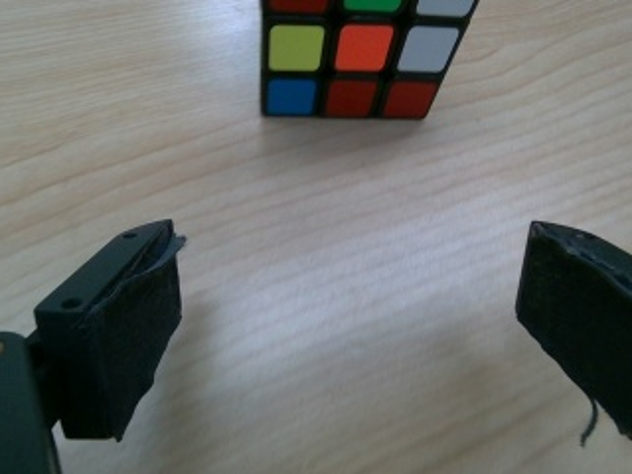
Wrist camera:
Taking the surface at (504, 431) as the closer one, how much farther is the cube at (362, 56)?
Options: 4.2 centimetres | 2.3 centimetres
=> 2.3 centimetres
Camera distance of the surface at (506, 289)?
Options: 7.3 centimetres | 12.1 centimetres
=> 12.1 centimetres
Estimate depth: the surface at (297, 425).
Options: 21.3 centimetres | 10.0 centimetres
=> 10.0 centimetres
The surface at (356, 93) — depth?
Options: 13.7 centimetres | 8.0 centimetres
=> 13.7 centimetres
